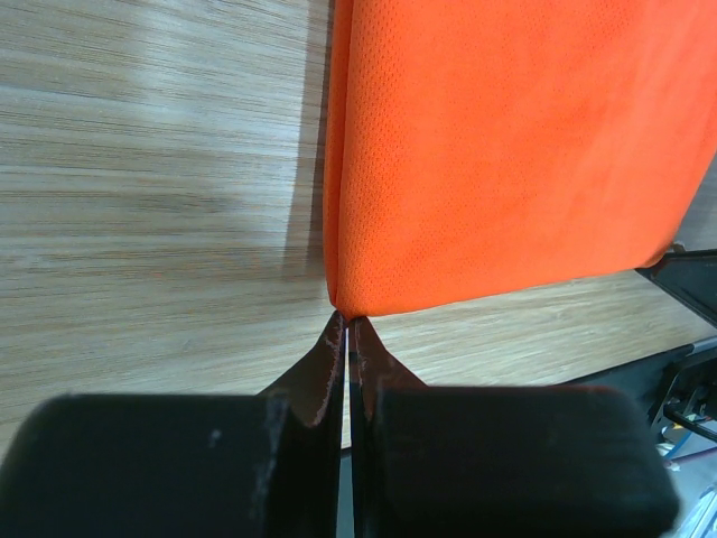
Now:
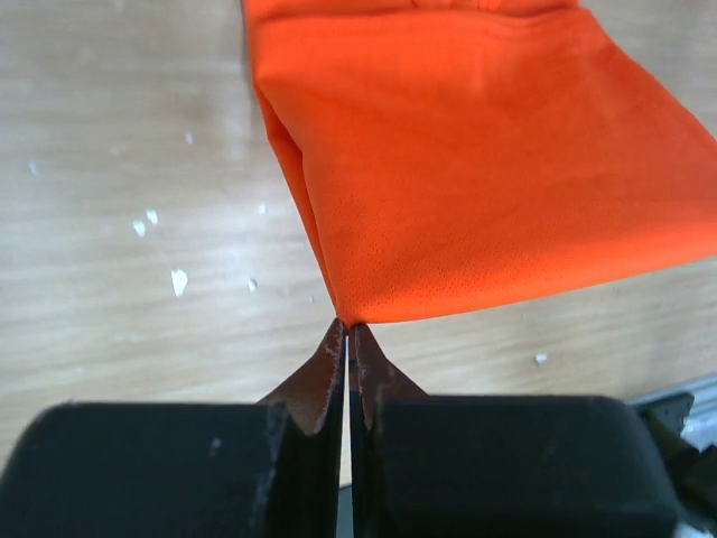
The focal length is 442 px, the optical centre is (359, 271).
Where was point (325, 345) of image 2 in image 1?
on the gripper
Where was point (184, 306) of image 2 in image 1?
out of view
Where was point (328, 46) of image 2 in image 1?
out of view
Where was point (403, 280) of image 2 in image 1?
moved
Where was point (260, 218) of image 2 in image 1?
out of view
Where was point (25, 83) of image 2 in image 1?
out of view
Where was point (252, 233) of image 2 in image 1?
out of view
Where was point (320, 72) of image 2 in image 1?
out of view
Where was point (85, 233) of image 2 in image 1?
out of view
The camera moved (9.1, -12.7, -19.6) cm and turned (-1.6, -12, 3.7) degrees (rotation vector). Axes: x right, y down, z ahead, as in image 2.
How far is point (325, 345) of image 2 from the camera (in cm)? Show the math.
Match in image 1: it moves with the camera, so can't triangulate
Depth ≈ 11.3 cm
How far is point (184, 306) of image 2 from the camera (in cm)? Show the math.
Match in image 1: out of view, so can't triangulate
Depth ≈ 29.0 cm
